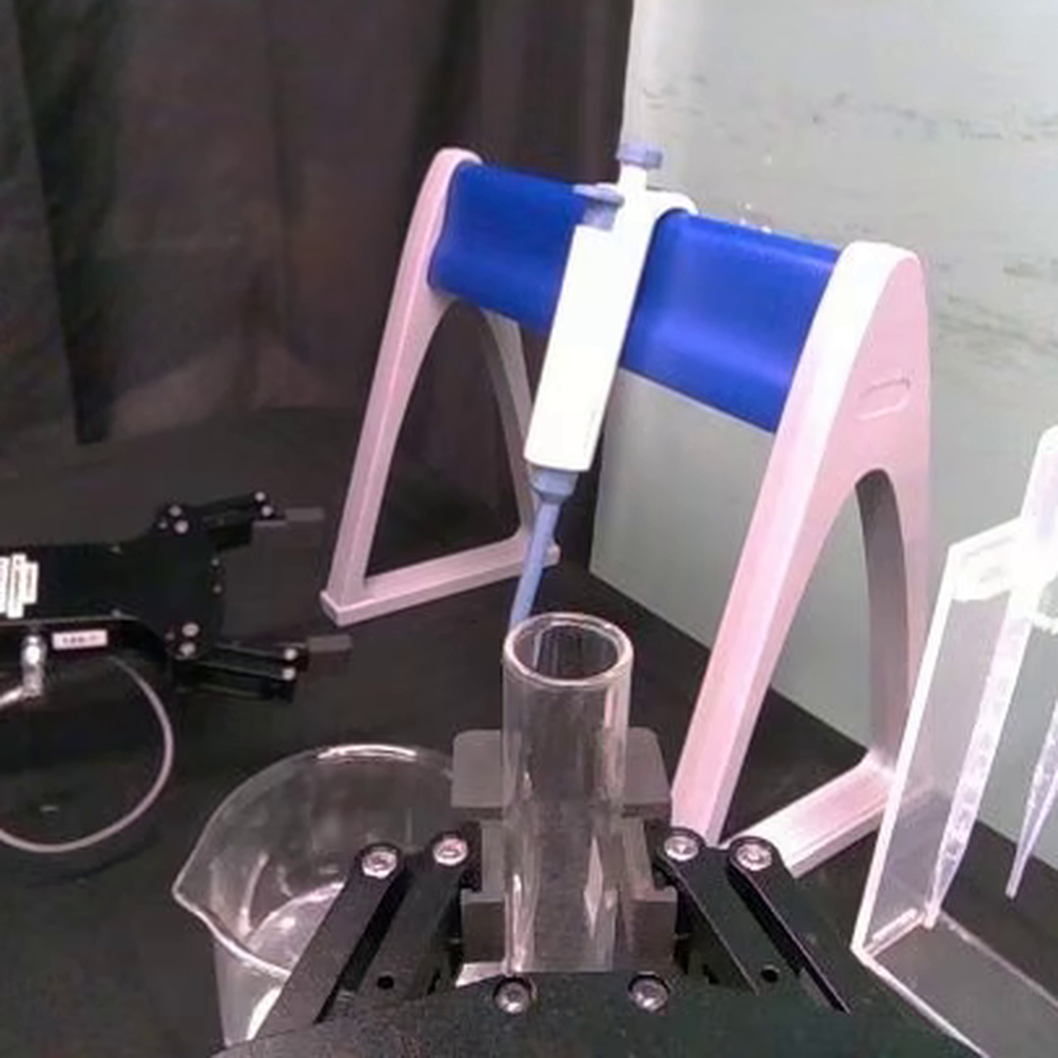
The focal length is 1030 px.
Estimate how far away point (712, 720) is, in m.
0.387
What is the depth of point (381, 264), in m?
0.942
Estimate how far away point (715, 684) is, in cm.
38.7
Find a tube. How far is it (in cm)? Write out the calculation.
Position in the image: (574, 783)
Edge pixels: (504, 792), (621, 792)
Size in the image = 621 - 504 = 117 px
Actual size: about 1.6 cm
Distance from the camera = focal length * actual size / size in the image = 1030 * 1.6 / 117 = 14.1 cm
